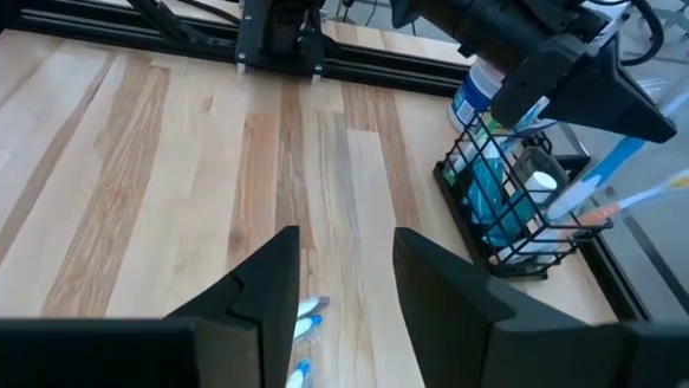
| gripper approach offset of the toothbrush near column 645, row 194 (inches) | 7.8 |
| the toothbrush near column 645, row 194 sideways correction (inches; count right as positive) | 10.7 |
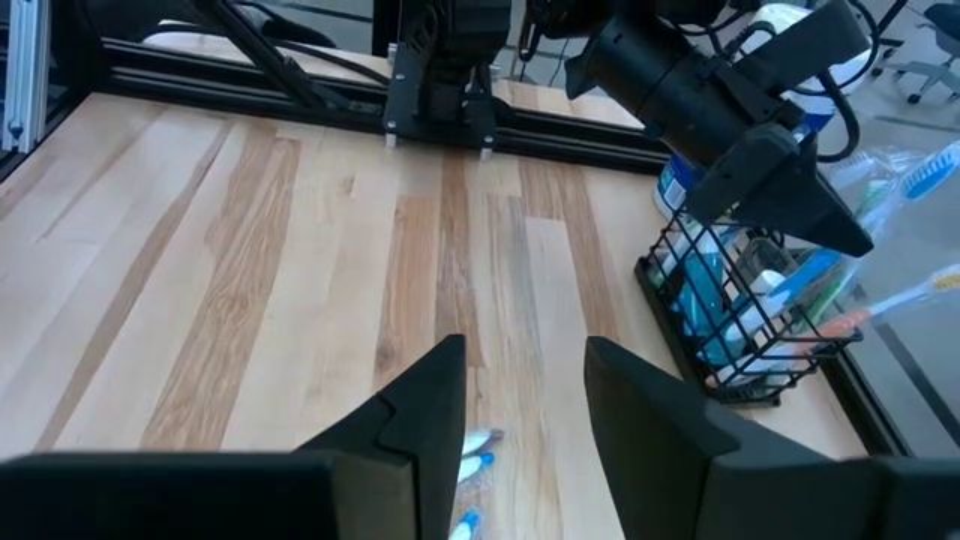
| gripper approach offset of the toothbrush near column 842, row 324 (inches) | 8.1 |
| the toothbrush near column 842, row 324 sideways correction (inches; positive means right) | 9.4 |
